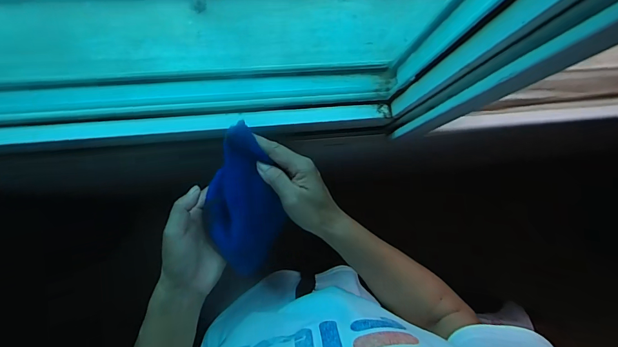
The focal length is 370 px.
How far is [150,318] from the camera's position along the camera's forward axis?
394 millimetres

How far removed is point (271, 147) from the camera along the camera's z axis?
1.319 feet

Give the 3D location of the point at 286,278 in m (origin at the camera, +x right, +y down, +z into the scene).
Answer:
(-0.038, 0.176, 0.611)

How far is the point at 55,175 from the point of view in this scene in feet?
1.898

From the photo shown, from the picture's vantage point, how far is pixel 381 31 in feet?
1.870

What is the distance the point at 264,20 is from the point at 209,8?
0.082 m

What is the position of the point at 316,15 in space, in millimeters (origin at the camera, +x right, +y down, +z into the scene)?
(11, -244, 563)

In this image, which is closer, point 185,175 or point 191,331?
point 191,331

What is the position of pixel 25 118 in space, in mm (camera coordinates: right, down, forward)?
(-367, -71, 473)

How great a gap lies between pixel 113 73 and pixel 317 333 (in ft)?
1.434

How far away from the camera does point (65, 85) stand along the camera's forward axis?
492 millimetres

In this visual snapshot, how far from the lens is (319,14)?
0.564 metres

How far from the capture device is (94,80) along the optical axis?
505 mm

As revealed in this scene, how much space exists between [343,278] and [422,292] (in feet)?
0.631

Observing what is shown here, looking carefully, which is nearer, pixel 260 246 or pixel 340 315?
pixel 340 315

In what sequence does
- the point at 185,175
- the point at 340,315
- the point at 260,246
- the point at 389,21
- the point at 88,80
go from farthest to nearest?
the point at 185,175 > the point at 389,21 > the point at 88,80 > the point at 260,246 > the point at 340,315

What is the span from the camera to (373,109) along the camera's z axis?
0.461 m

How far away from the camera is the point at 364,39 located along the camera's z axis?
1.859ft

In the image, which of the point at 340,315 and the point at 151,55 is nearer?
the point at 340,315

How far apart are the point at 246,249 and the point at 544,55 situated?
33.9cm

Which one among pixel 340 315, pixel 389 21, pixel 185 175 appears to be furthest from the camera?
pixel 185 175

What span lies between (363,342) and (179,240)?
211 mm
